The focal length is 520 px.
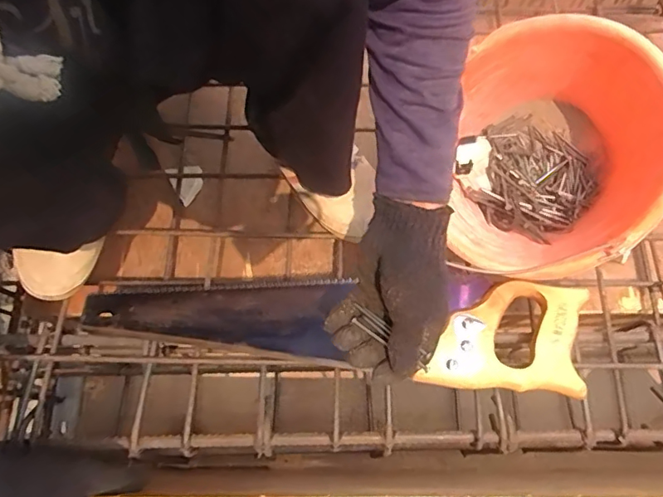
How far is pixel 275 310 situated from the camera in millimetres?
563

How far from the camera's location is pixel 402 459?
0.780 m

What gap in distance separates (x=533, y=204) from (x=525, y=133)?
0.093 meters

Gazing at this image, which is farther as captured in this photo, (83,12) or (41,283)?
(41,283)

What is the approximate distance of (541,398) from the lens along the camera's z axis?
31.87 inches

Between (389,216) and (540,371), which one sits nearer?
(389,216)

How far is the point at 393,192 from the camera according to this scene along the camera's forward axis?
413 millimetres

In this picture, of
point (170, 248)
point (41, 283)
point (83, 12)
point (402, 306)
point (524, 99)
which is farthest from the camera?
point (170, 248)

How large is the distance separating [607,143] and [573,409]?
1.349 ft

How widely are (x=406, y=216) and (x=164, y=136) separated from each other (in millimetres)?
256

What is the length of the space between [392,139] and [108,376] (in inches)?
25.14

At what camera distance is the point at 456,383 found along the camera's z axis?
509mm

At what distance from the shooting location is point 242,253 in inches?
26.83

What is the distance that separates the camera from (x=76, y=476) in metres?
0.468

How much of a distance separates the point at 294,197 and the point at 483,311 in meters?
0.293

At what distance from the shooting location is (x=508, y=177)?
609mm

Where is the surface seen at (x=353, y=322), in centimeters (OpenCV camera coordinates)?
(2.0, 6.6, 46.2)

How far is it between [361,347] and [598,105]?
0.380 m

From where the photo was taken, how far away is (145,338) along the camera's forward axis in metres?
0.564

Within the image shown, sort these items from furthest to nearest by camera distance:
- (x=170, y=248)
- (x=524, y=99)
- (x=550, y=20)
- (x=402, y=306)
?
(x=170, y=248) > (x=524, y=99) > (x=550, y=20) > (x=402, y=306)

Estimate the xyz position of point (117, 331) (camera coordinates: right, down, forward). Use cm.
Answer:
(-23.1, 9.0, 56.5)

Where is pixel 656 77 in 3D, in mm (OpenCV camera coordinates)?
(289, -152, 447)

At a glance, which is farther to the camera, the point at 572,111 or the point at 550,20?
the point at 572,111
